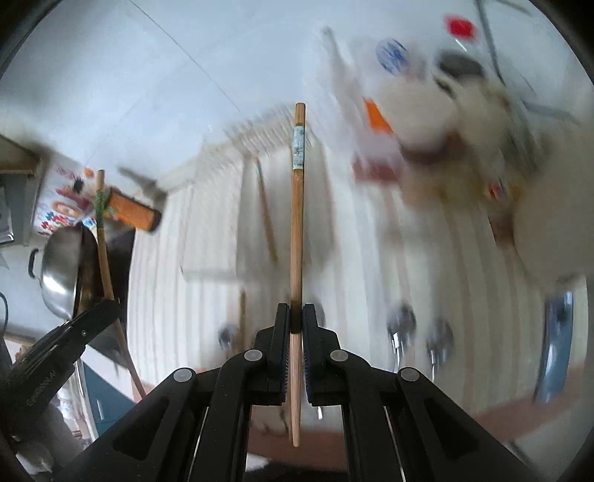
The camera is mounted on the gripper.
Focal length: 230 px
nearer to lens (the spot at (292,326) / the spot at (229,211)):
the spot at (292,326)
distant one of the spot at (305,424), the spot at (144,149):
the spot at (144,149)
3D distance between the spot at (305,424) and the spot at (415,383):
28.8 cm
the spot at (418,290) depth estimate:
25.5 cm
lens-to-spot at (130,95) distance:
22.8 cm
